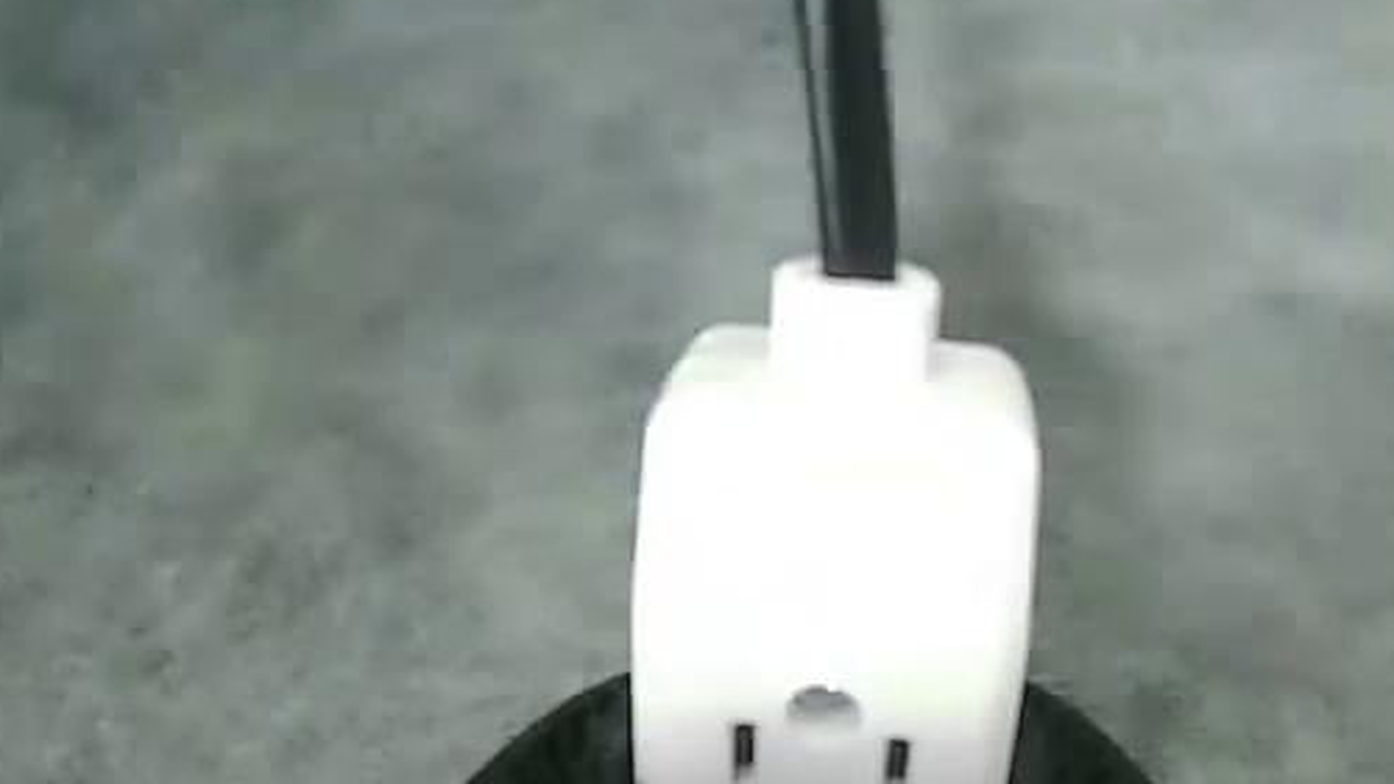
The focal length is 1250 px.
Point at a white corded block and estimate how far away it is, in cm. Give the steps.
Location: (840, 467)
Edges: (635, 586), (1030, 616)
Size in the image = √((1030 − 635)² + (616 − 586)²) = 396 px
Physical size ≈ 3.1 cm
Distance from the camera = focal length × physical size / size in the image = 1250 × 3.1 / 396 = 9.8 cm
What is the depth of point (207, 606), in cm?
12.0
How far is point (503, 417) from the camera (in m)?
0.11
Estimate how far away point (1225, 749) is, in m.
0.13
